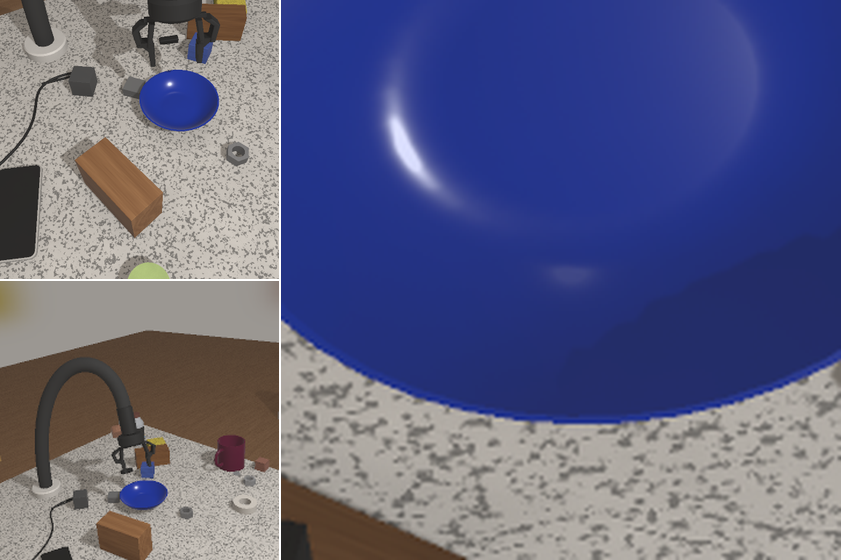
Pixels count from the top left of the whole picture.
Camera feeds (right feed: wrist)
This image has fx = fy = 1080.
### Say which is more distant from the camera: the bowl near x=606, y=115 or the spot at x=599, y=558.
My answer is the spot at x=599, y=558.

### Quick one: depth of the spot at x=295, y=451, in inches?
Depth: 11.9 in.

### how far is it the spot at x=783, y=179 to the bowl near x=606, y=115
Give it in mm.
approx 40 mm

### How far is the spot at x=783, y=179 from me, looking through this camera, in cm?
Maybe 21.9 cm.

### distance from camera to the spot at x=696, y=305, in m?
I'd estimate 0.236 m.

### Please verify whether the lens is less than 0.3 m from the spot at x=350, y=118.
yes

